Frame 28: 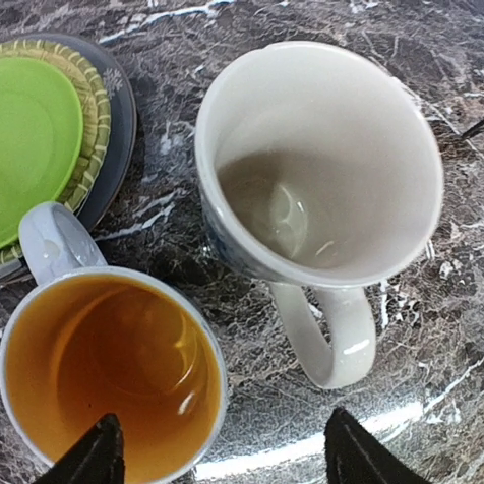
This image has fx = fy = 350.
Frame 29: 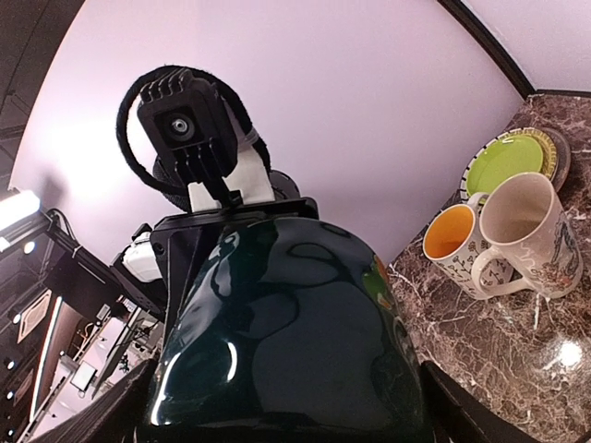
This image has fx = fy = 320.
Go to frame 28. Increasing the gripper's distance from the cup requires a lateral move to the left.
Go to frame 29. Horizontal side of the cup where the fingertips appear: left
